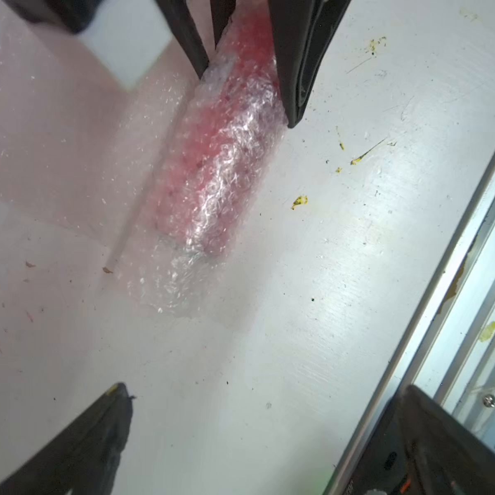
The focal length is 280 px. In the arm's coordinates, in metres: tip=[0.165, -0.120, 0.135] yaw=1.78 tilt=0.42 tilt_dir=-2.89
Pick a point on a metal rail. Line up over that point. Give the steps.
Metal rail: pixel (483, 240)
Going straight down, the gripper lands at: (262, 303)
Error right in the picture: about 0.170 m
Error up in the picture: about 0.045 m
Picture right, in the arm's axes = (cos(yaw), sin(yaw)) = (cos(1.78), sin(1.78)) = (-0.208, 0.978)
Picture up, in the arm's axes = (-sin(yaw), cos(yaw)) = (-0.978, -0.208)
Move = error right * picture right + error up * picture up = 0.170 * (-0.208, 0.978) + 0.045 * (-0.978, -0.208) = (-0.079, 0.157) m
New position = tip + move = (0.165, -0.120) + (-0.079, 0.157) = (0.086, 0.037) m
Length of the move = sqrt((-0.079)^2 + 0.157^2) = 0.176 m
Lined up before the move (within 0.02 m)? 0.176 >= 0.02, so no
